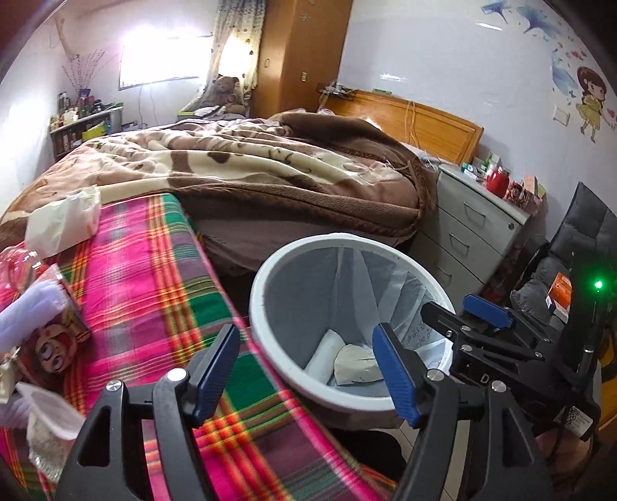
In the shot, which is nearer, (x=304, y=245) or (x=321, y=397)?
(x=321, y=397)

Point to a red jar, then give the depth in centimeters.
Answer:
[498,179], 56.7 centimeters

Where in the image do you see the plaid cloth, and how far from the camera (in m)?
[154, 278], 0.218 m

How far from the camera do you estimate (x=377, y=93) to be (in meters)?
1.238

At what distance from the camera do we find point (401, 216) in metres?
0.653

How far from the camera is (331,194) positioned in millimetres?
629

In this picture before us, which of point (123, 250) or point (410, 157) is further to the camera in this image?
point (410, 157)

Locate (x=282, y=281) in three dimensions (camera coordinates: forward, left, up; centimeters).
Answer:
(28.0, 2.6, -1.8)

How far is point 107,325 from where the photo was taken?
0.162m

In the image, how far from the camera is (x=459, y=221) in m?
0.729

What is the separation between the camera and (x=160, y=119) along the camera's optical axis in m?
1.701

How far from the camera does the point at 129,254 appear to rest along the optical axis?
23.4 cm

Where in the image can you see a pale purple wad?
(31, 312)

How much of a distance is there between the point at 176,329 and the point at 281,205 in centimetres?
37.2

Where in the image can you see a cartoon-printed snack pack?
[54,347]

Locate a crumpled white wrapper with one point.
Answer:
(62, 224)

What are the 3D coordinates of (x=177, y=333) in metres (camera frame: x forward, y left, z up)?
(0.180, 0.111, -0.058)

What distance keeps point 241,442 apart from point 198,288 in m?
0.150

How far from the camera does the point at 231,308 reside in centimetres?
21.8

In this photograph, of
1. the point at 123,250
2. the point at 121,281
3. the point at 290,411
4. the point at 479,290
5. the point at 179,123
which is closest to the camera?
the point at 290,411

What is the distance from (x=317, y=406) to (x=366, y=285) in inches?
8.70

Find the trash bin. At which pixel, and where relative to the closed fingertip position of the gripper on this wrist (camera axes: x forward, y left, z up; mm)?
[270, 270], offset (125, 37, 31)

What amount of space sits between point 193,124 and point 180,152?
0.777 metres
